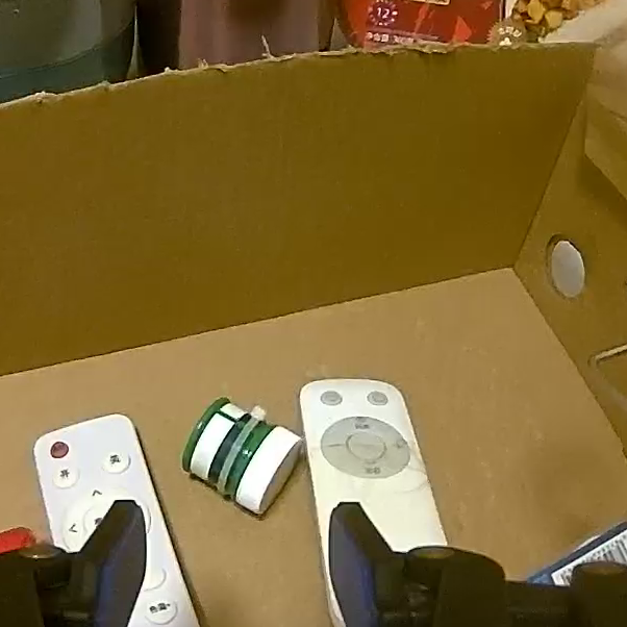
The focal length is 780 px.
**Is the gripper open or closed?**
The gripper is open.

**Compared to 6 cm, is the small green-and-white jar at pixel (241, 454) wider? True or false?**
false

**Let me know the depth of the small green-and-white jar at pixel (241, 454). Use a full sentence.**
Along the camera's viewing axis, the small green-and-white jar at pixel (241, 454) is 26.1 cm out.

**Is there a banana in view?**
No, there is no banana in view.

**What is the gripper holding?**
The gripper isn't holding anything.

**Checking: how far is the open cardboard box at pixel (105, 209) from my camera right now? Use a full sentence.**
In camera coordinates, the open cardboard box at pixel (105, 209) has a depth of 25.3 cm.

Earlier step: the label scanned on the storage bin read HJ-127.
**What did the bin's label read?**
HJ-127

